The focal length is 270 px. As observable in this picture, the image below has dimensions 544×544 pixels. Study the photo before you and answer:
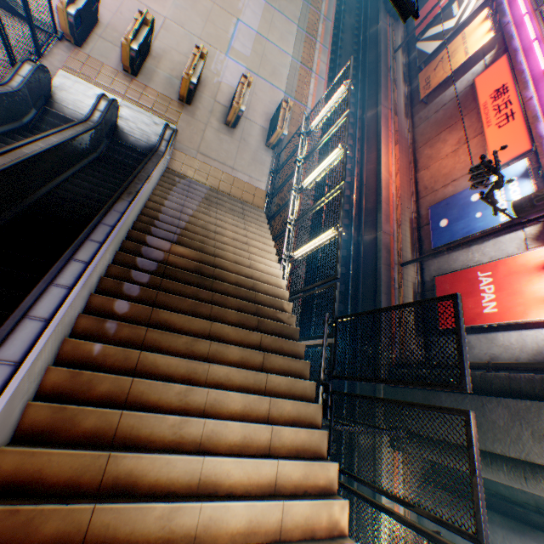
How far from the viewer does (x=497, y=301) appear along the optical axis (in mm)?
10750

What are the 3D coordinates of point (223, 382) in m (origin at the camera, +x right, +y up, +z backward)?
(-0.77, -1.73, -4.28)

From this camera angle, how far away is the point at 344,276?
1431 cm

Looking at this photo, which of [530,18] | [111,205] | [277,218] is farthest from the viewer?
[530,18]

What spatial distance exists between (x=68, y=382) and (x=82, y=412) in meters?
0.42

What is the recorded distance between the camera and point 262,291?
672 centimetres

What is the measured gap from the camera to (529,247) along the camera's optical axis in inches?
428

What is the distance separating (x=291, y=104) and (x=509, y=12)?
48.7 ft

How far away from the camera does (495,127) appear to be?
535 inches

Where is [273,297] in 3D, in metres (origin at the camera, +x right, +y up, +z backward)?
(0.03, -0.62, -6.54)

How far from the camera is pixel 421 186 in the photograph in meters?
16.9

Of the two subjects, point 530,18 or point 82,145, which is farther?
point 530,18

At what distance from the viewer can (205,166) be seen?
10789 mm

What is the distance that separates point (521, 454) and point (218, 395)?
29.0ft

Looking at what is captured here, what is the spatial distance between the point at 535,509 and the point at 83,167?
17.3m

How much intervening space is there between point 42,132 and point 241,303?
8593 millimetres

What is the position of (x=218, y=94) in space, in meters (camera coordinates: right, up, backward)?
(-2.40, 7.90, -12.12)

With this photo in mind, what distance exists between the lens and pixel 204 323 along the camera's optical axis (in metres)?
4.87

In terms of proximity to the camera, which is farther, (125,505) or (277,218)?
(277,218)

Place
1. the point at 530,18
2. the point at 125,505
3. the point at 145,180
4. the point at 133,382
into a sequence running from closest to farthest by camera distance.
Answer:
the point at 125,505, the point at 133,382, the point at 145,180, the point at 530,18

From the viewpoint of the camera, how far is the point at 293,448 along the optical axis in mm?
4059

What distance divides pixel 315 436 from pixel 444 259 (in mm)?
13153
